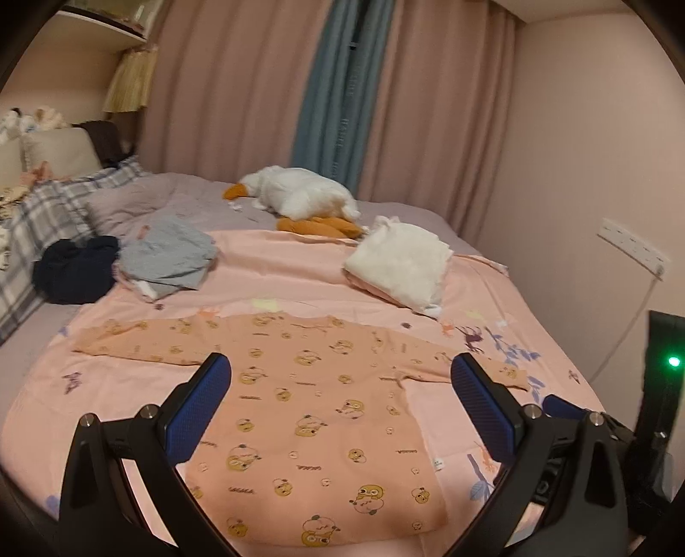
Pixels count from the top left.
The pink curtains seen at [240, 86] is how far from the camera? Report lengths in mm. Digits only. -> 1062
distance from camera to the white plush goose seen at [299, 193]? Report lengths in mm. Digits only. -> 909
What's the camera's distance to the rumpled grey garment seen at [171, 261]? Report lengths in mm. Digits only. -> 583
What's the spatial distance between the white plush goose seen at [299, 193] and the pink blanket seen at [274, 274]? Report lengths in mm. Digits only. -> 352
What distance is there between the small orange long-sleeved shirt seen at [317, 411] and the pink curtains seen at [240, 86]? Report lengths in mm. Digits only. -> 1524
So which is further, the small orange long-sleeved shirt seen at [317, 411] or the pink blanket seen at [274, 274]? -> pink blanket
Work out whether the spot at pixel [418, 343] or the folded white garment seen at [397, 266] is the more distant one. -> folded white garment seen at [397, 266]
